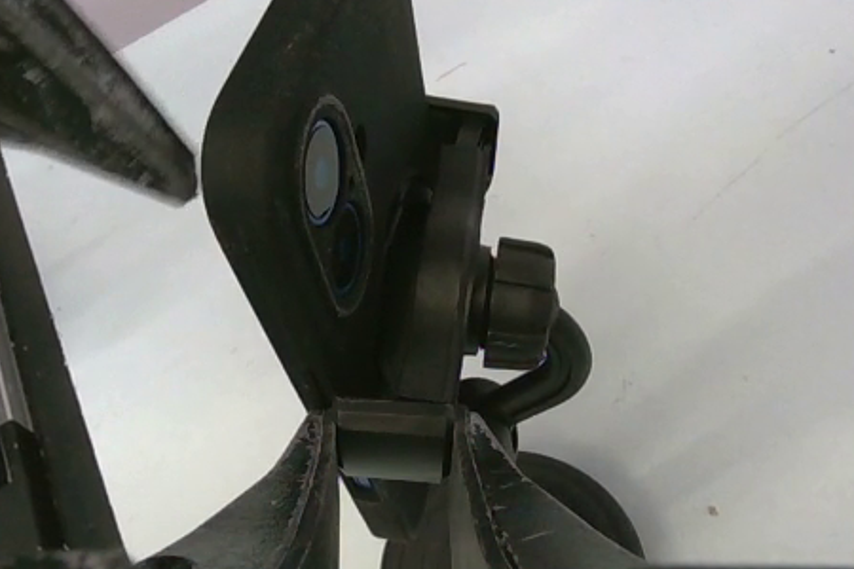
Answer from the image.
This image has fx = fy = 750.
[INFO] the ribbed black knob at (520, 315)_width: 1.5 centimeters
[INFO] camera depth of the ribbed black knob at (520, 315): 16.2 centimeters
